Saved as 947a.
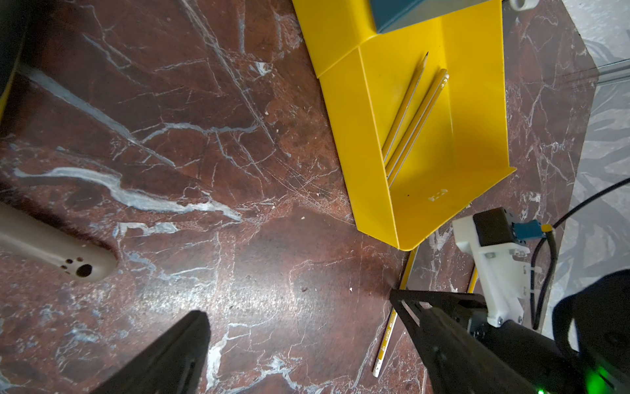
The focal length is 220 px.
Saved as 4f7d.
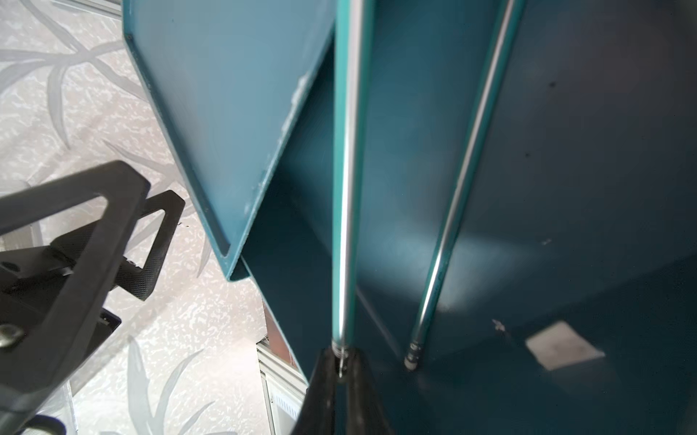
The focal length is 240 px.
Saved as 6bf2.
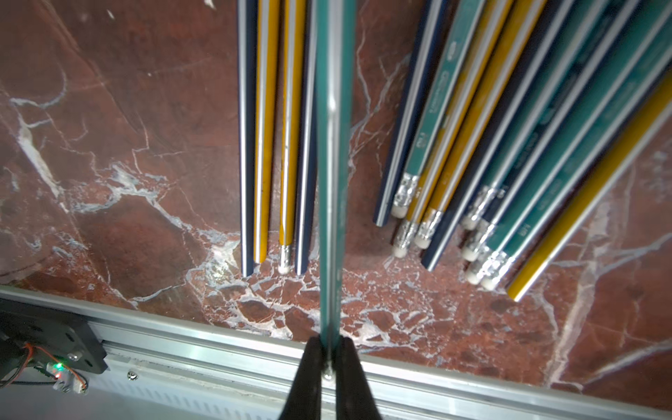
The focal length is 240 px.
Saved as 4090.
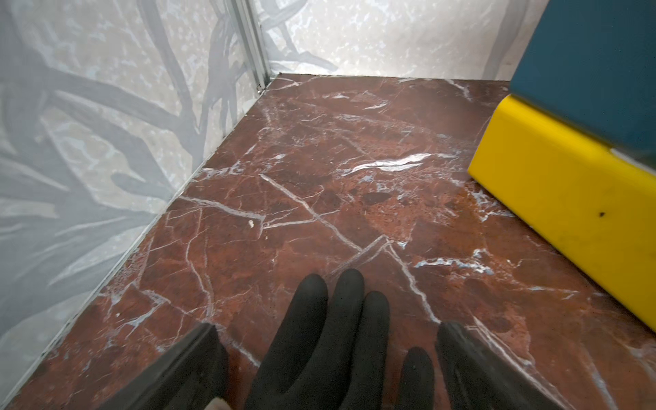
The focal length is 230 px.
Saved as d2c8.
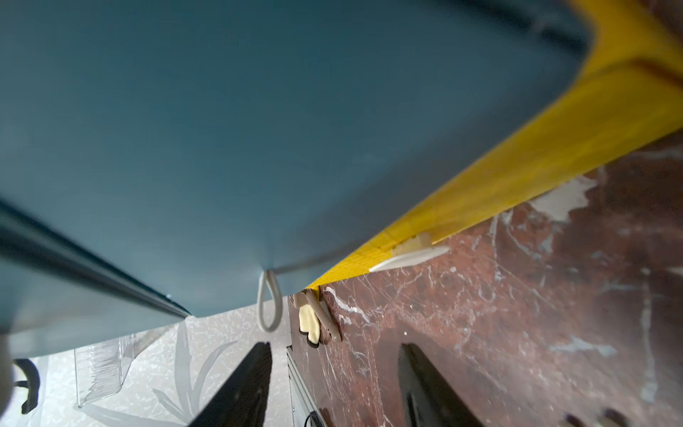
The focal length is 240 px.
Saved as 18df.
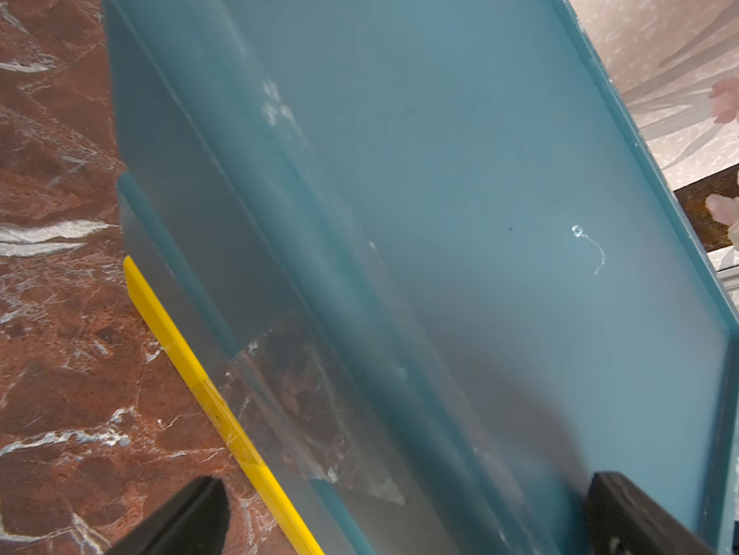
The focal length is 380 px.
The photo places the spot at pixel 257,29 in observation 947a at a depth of 17.6cm.
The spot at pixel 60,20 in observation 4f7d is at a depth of 42.1cm.
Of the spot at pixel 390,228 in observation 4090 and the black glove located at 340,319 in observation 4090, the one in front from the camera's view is the black glove located at 340,319 in observation 4090.
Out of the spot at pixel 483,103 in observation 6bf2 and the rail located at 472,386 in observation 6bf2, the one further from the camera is the rail located at 472,386 in observation 6bf2.
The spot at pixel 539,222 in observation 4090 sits 17.3cm from the camera.
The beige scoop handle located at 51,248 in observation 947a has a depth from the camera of 12.5cm.
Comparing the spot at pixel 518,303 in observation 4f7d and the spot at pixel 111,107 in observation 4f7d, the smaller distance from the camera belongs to the spot at pixel 518,303 in observation 4f7d.
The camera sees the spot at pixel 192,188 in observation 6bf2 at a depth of 12.7cm.
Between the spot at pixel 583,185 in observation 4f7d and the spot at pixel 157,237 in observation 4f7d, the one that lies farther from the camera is the spot at pixel 157,237 in observation 4f7d.
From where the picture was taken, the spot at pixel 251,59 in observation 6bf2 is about 8.9cm away.
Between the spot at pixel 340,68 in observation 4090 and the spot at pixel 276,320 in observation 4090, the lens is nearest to the spot at pixel 276,320 in observation 4090.
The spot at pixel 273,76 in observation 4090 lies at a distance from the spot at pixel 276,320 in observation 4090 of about 42.0cm.
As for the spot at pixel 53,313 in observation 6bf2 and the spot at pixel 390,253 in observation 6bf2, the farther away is the spot at pixel 53,313 in observation 6bf2.
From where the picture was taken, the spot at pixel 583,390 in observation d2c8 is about 9.9cm away.
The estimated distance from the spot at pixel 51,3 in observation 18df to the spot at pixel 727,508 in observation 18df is 46.1cm.
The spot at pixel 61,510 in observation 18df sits 21.5cm from the camera.
